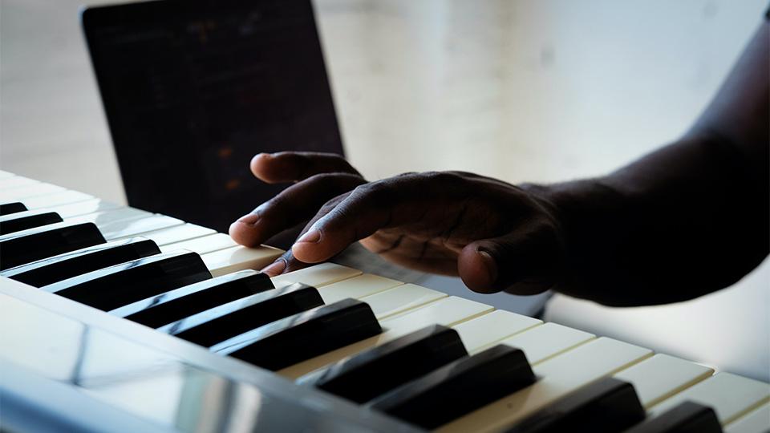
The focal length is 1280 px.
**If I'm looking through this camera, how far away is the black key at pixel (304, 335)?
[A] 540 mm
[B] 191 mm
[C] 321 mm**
A

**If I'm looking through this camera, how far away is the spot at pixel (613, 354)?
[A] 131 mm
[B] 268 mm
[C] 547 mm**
C

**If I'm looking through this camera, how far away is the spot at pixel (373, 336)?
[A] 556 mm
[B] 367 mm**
A

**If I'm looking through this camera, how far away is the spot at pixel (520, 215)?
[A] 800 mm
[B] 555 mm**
A

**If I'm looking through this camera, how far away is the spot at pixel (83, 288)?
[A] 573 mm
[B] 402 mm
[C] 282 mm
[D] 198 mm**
A

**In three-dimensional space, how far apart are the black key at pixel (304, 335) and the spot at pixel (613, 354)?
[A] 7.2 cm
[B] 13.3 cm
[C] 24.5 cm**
B

